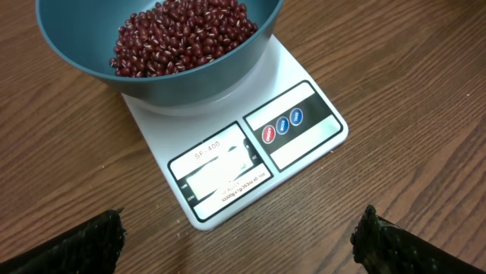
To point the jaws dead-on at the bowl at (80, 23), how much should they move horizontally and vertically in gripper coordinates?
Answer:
left by 0.125 m; up by 0.069 m
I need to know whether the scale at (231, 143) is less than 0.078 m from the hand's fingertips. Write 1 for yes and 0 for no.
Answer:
0
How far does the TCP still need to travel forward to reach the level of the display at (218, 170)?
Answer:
~0.096 m
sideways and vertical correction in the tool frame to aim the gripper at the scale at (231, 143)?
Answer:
left by 0.009 m; down by 0.022 m
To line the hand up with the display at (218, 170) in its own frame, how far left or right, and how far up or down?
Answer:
left by 0.020 m; down by 0.039 m
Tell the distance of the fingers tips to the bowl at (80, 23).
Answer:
~0.197 m
